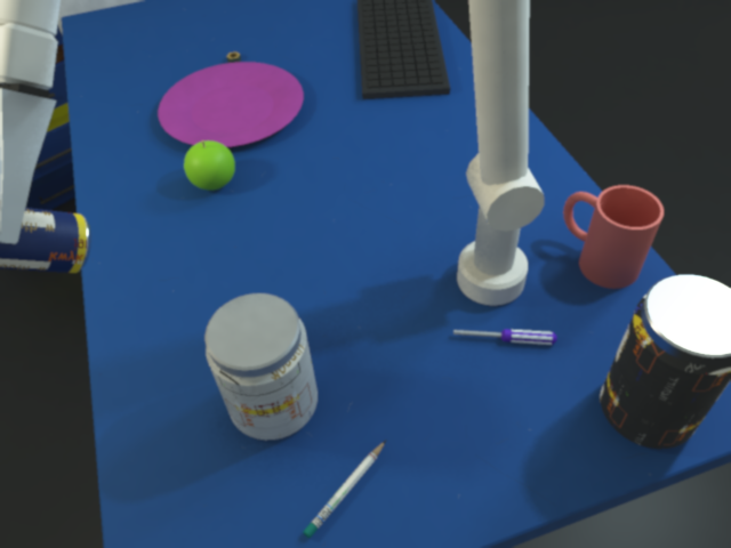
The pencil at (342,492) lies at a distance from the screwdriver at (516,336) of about 238 mm.
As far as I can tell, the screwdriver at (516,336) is 677 mm from the camera.
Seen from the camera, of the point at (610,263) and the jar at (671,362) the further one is the point at (610,263).
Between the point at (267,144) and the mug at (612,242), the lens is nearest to the mug at (612,242).
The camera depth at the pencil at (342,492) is 582 mm.
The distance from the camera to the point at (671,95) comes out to 2533 mm.
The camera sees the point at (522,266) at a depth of 708 mm.
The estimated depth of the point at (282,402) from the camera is 579 mm.
